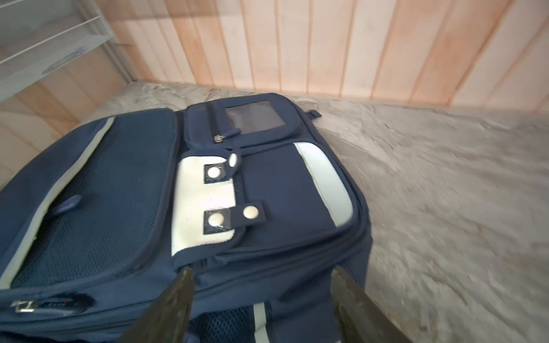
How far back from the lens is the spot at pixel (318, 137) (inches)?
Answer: Maybe 11.0 inches.
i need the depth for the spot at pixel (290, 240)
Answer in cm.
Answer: Somewhere near 17.1 centimetres.
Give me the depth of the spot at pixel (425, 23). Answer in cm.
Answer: Around 31.6 centimetres.
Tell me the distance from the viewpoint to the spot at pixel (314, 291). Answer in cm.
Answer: It's about 17.0 centimetres away.
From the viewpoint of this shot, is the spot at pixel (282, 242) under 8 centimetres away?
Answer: no
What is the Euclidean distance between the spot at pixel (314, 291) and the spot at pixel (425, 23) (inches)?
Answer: approx 16.6 inches
